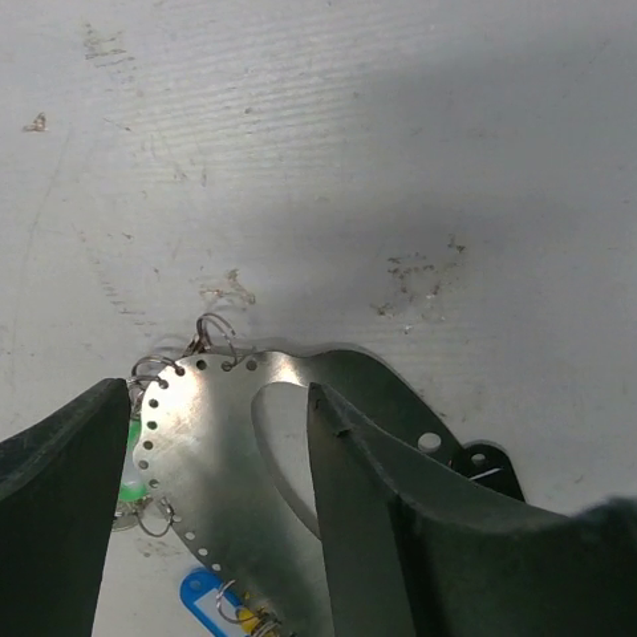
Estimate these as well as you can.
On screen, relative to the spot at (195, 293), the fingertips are lower.
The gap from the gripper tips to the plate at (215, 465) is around 11 cm.
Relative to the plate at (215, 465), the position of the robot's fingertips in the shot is higher.
